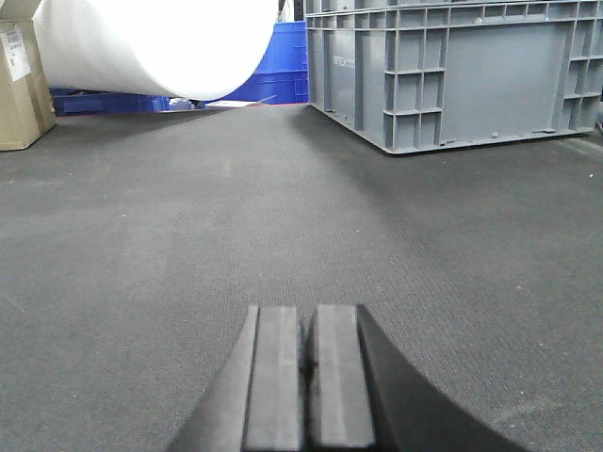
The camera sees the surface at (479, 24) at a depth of 74.0 cm.
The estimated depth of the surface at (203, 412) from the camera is 7.4 cm.
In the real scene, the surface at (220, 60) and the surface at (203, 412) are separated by 121.8 cm, point to point.
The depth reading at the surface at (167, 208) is 62.6 cm.
